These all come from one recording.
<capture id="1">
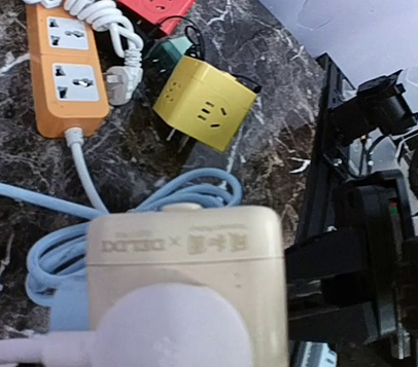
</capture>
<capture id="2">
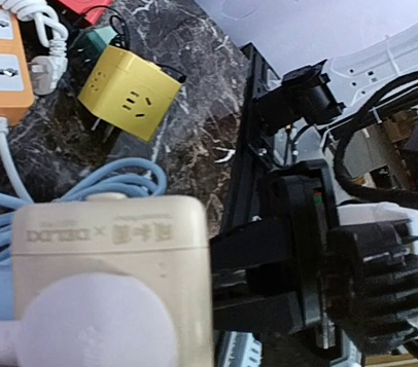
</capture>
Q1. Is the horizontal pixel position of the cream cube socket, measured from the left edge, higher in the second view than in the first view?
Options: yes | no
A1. no

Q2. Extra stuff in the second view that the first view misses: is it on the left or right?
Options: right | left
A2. right

